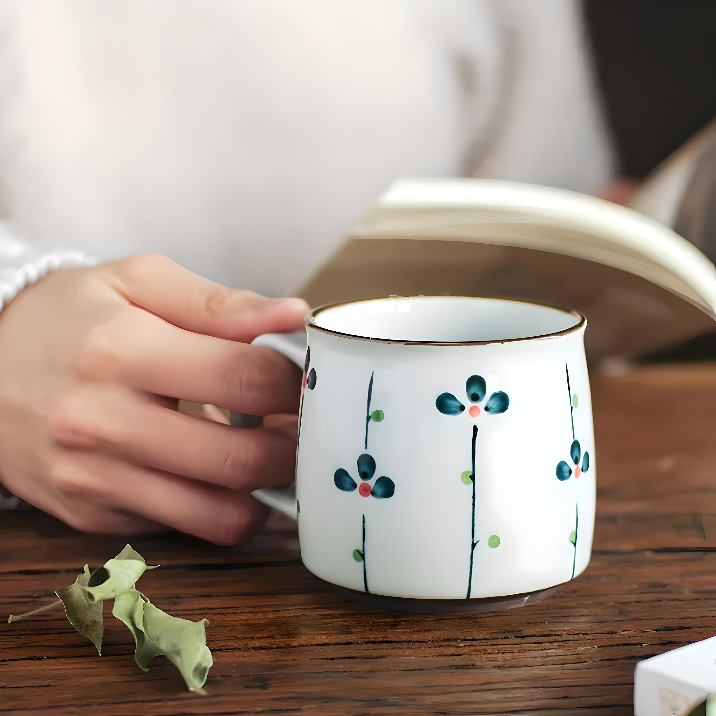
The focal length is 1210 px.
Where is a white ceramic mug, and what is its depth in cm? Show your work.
Pixel: (444, 448)
Edge pixels: (258, 339), (590, 531)
Apparent size = √((590 − 258)² + (531 − 339)²) = 384 px
True size ≈ 11.0 cm
Distance from the camera = focal length × true size ÷ apparent size = 1210 × 11.0 ÷ 384 = 34.7 cm
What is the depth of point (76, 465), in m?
0.411
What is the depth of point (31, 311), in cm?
43.4
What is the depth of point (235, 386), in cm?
39.5
